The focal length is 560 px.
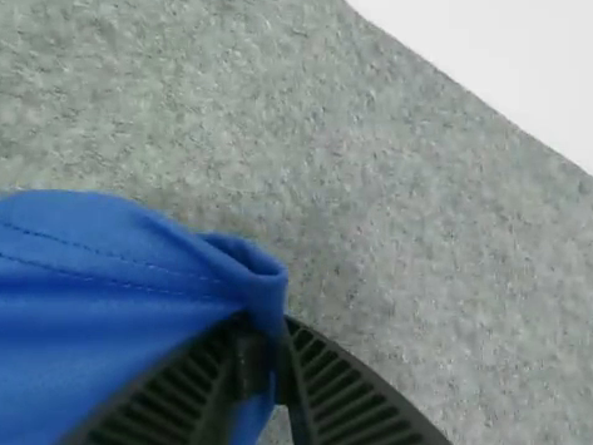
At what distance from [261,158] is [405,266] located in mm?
88

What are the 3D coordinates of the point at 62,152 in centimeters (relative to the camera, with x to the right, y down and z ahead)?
(-8.3, -2.5, 20.0)

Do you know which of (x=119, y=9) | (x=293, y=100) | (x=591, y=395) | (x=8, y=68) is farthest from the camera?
(x=591, y=395)

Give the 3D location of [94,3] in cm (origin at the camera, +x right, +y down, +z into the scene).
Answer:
(-7.8, -8.5, 21.9)

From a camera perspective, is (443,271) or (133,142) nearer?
(133,142)

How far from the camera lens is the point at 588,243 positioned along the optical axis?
13.84 inches

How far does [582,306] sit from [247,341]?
0.910ft

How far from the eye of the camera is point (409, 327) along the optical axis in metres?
0.263

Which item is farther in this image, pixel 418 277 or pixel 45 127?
pixel 418 277

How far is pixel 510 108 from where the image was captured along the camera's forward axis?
34.5cm

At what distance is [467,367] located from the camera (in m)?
0.275

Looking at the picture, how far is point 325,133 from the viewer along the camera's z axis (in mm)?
264

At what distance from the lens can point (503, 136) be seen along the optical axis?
33.3cm

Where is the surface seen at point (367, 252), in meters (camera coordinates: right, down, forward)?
(0.033, 0.014, 0.261)

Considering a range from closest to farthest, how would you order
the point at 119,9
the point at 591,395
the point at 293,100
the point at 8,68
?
1. the point at 8,68
2. the point at 119,9
3. the point at 293,100
4. the point at 591,395

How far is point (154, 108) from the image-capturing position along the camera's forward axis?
0.222 meters

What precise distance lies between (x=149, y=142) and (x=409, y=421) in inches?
6.27

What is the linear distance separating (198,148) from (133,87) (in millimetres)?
34

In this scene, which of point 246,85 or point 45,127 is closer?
point 45,127

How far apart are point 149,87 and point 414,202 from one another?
139 mm

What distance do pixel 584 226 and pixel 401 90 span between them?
155 mm

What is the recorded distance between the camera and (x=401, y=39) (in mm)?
317

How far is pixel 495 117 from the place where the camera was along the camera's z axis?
334 mm
